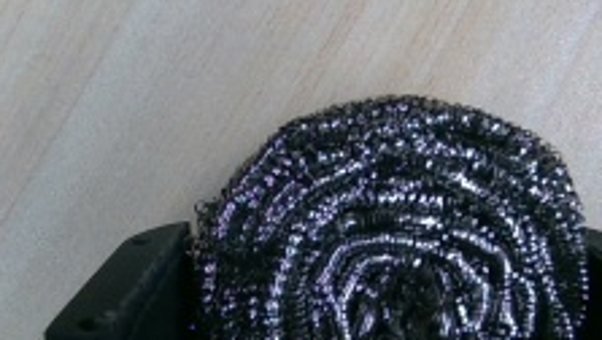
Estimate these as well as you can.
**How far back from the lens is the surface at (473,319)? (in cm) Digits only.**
7.7

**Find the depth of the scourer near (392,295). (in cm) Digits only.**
7.8

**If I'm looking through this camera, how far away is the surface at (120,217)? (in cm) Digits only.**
11.4

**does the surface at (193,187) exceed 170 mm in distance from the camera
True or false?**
false

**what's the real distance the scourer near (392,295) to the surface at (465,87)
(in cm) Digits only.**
5.7

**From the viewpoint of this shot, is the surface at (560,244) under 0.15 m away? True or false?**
true

